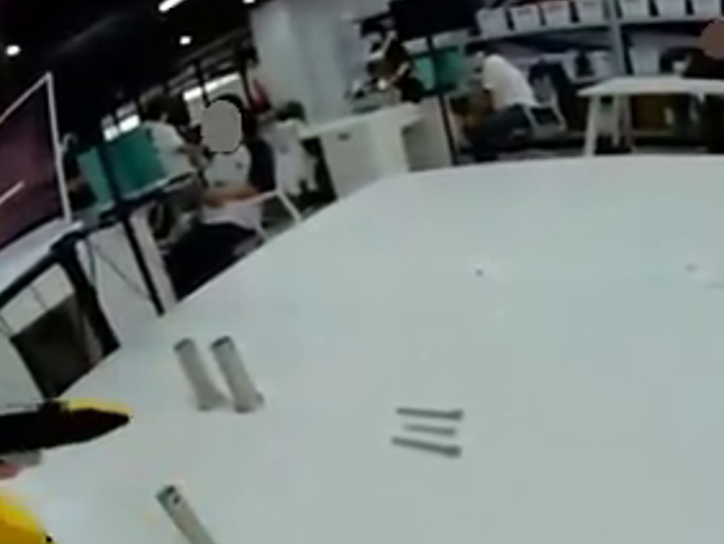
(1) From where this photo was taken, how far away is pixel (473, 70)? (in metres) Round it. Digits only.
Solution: 4.24
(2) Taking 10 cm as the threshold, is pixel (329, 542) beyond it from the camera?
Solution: Yes.
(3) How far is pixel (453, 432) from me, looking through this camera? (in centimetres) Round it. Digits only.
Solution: 34
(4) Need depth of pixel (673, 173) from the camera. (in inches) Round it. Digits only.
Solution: 32
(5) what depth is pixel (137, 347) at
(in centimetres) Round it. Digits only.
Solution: 70
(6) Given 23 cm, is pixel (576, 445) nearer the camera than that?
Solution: No.
